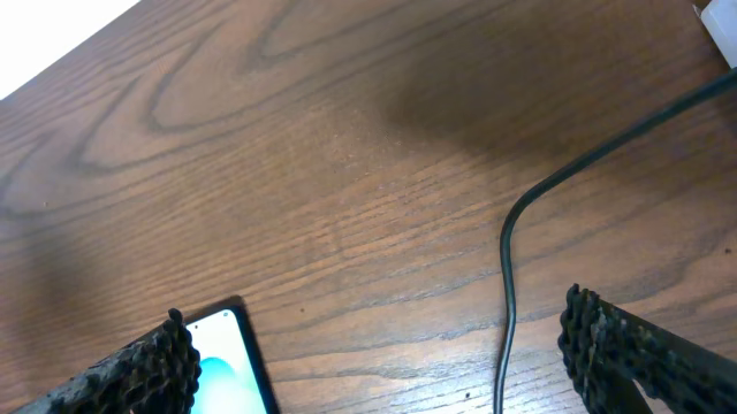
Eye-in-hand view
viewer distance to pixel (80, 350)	12.2 in
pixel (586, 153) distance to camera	7.9 in
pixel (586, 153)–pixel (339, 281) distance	6.4 in
